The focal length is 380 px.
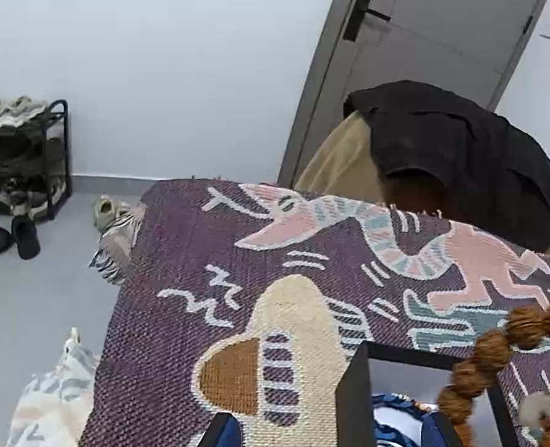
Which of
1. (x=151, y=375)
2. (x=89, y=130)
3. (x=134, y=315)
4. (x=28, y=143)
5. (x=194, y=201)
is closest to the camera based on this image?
(x=151, y=375)

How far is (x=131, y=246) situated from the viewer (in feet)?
1.104

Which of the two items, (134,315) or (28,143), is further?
(28,143)

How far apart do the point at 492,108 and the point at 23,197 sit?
215.5cm

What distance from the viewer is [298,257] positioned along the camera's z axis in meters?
0.377

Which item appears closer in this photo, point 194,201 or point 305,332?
point 305,332

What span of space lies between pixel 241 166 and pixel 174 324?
1.539 metres

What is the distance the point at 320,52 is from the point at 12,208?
143.5 cm

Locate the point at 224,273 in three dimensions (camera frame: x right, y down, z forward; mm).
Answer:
(-45, 43, 333)

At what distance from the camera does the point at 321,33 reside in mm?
1436

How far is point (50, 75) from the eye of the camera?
4.616 ft

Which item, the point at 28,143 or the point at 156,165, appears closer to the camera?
the point at 28,143

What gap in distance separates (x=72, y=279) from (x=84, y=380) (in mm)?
1003

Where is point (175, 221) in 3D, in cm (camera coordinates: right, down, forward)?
(-9.9, -0.5, 37.2)

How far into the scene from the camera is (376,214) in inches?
17.56

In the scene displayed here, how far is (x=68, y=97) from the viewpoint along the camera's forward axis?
4.855ft

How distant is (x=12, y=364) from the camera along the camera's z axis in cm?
93.1

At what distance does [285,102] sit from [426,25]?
27.47 inches

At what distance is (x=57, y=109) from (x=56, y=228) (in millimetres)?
527

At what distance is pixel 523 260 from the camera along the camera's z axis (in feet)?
1.524

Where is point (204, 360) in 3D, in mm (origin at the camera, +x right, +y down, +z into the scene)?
(-51, 93, 252)

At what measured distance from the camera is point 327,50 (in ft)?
4.831

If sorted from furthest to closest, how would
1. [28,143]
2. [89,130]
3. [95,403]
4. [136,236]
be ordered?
[89,130], [28,143], [136,236], [95,403]
